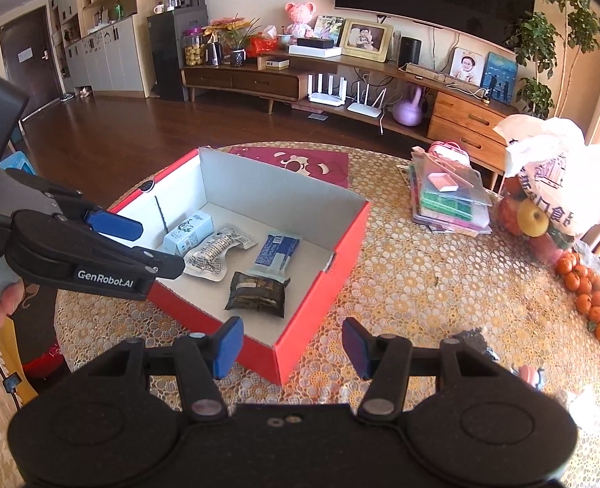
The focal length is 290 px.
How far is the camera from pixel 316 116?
194.8cm

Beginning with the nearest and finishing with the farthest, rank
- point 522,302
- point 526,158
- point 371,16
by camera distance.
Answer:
point 526,158 < point 522,302 < point 371,16

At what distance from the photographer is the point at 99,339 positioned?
0.306m

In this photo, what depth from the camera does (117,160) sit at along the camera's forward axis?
1658mm

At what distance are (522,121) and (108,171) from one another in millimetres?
2047

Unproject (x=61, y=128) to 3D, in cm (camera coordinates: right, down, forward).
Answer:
(-278.1, -140.1, 235.8)

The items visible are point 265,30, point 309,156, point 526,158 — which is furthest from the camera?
point 265,30

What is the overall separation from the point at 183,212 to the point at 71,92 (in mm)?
5306

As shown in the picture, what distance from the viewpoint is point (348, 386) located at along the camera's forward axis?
0.286 meters

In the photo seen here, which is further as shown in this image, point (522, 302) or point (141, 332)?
point (522, 302)

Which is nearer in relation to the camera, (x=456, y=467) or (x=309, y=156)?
(x=456, y=467)

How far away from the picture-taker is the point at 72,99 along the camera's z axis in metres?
3.262

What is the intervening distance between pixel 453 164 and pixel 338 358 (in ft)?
1.477

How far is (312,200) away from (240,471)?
13.86 inches

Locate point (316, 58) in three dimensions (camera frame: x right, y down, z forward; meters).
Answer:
(0.101, -1.112, 1.495)

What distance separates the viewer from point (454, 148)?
129.8 centimetres

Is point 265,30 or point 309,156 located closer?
point 309,156

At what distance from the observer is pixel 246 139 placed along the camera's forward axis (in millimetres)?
1734

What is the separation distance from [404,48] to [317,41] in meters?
0.527

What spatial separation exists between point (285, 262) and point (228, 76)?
6.675 feet

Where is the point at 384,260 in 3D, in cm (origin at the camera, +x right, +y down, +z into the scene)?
(12.4, 2.4, 41.3)

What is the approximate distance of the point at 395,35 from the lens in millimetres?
1420

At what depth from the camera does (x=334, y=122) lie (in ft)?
6.134
